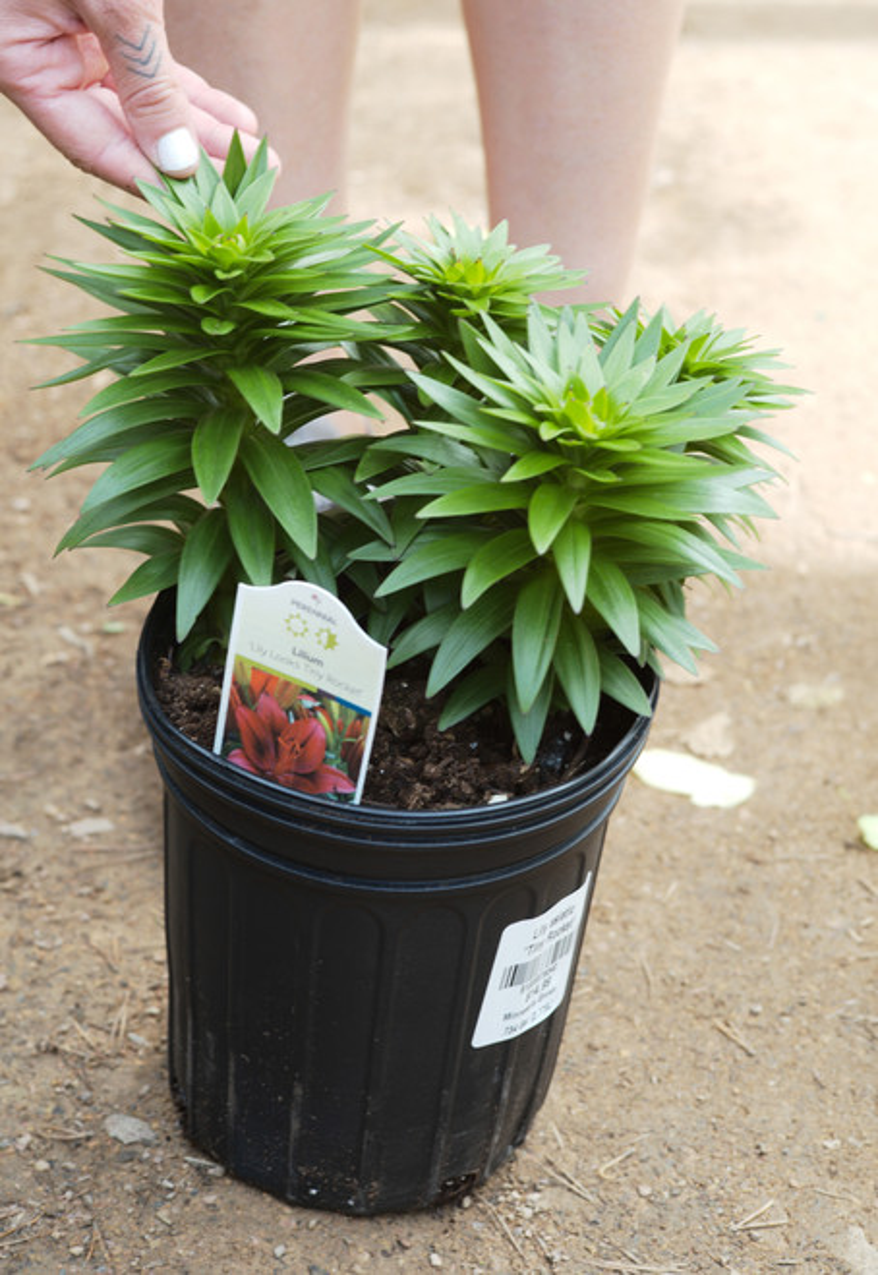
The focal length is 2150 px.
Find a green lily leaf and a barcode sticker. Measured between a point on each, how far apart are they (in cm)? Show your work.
Green lily leaf: pixel (202, 567), depth ≈ 68.7 cm
Barcode sticker: pixel (530, 970), depth ≈ 71.3 cm
Difference in the image plane ≈ 17.0 cm
Depth difference = 71.3 - 68.7 = 2.6 cm
Straight-line distance = √(difference in the image plane² + depth difference²) = √(17.0² + 2.6²) = 17.2 cm
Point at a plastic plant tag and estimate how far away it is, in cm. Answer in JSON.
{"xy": [300, 691], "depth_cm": 66.6}
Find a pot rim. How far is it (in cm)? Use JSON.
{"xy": [374, 811], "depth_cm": 64.4}
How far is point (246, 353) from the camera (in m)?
0.688
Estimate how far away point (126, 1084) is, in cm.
80.5
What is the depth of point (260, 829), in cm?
66.5
